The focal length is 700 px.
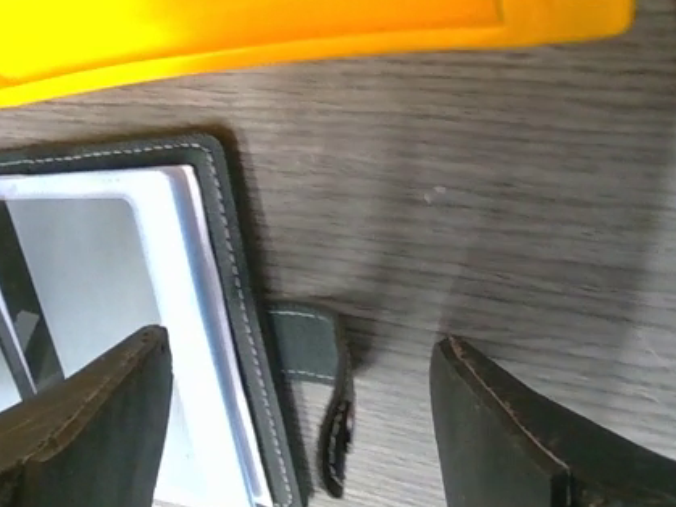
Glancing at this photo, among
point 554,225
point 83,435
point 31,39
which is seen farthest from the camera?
point 554,225

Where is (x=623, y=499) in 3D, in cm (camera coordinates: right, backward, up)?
(2.5, -6.1, -2.2)

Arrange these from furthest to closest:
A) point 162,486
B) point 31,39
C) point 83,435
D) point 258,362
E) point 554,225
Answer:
point 162,486, point 258,362, point 554,225, point 31,39, point 83,435

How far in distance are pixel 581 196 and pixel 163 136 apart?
90 millimetres

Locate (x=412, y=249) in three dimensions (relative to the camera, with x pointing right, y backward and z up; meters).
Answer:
(0.015, -0.145, 0.001)

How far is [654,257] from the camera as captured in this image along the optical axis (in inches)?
5.01

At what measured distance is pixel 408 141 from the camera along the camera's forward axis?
0.14 metres

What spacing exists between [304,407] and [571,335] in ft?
0.23

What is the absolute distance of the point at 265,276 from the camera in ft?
0.53

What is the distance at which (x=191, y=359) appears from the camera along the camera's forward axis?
0.17 m

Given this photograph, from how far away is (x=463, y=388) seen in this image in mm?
115

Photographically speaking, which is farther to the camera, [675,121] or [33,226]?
[33,226]

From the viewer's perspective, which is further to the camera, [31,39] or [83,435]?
[31,39]

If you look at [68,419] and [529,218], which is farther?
[529,218]

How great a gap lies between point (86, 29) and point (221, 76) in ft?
0.14

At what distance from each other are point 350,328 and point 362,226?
25mm

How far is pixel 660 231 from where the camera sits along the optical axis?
125 mm

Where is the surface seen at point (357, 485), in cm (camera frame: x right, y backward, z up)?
(0.5, -17.7, -5.9)

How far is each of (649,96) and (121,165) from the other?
11.3 centimetres

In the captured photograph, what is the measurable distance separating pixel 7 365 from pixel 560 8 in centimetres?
18.6

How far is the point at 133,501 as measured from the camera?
11.3cm

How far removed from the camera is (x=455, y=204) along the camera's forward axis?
0.452 feet

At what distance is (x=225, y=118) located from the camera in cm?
15.0
